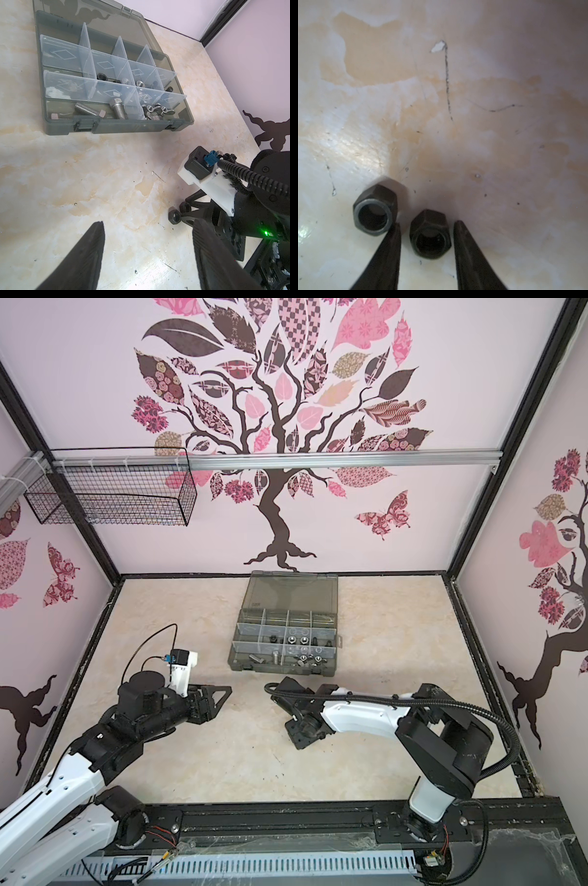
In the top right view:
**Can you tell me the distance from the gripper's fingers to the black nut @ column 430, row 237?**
4 millimeters

